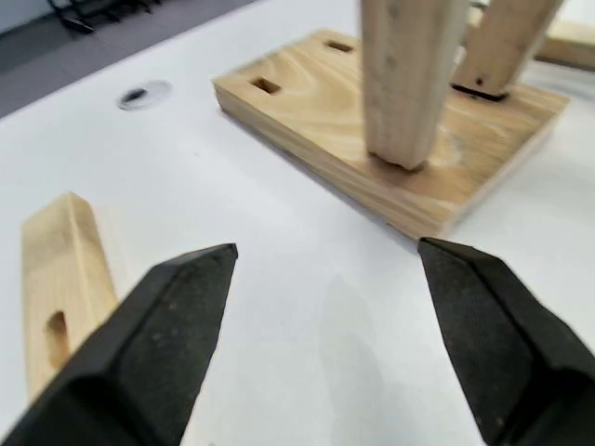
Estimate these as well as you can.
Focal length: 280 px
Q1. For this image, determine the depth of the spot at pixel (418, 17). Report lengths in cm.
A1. ~10.2 centimetres.

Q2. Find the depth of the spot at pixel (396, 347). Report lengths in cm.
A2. ~14.0 centimetres.

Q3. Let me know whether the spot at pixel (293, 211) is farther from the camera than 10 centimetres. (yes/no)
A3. Yes.

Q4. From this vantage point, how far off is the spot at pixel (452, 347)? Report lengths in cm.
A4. ~7.7 centimetres.

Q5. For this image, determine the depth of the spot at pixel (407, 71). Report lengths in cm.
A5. ~12.1 centimetres.

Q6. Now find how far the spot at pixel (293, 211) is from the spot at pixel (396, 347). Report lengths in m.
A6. ~0.109 metres.

